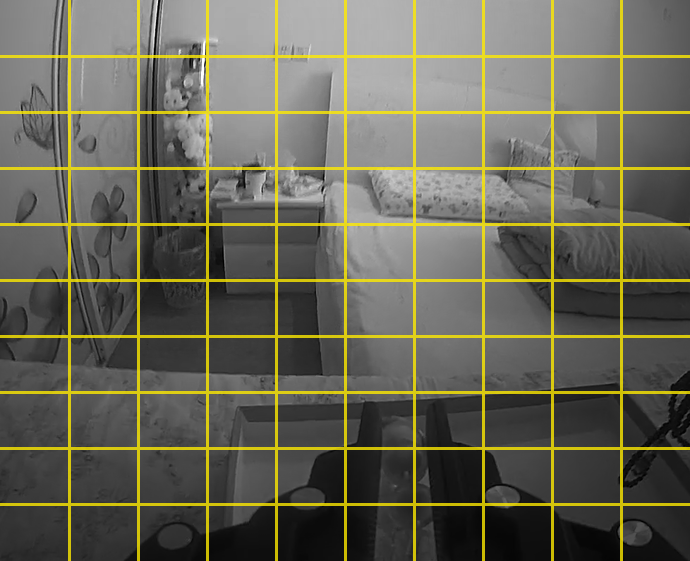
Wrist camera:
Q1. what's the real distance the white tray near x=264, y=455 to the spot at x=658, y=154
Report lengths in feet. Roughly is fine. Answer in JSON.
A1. {"value_ft": 10}

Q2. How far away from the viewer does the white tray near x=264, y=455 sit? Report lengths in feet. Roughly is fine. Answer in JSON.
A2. {"value_ft": 1}

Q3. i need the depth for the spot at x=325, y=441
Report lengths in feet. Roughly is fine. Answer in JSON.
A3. {"value_ft": 1}

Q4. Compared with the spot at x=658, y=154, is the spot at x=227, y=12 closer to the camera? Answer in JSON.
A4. {"value": true}

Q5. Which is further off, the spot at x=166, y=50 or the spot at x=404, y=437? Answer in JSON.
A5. {"value": "spot at x=166, y=50"}

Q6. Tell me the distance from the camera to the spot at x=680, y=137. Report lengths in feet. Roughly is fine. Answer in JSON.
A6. {"value_ft": 7}

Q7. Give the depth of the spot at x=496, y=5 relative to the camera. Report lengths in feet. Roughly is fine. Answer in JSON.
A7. {"value_ft": 6}

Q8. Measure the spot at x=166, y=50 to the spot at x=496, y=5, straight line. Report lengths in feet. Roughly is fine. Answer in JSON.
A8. {"value_ft": 5}

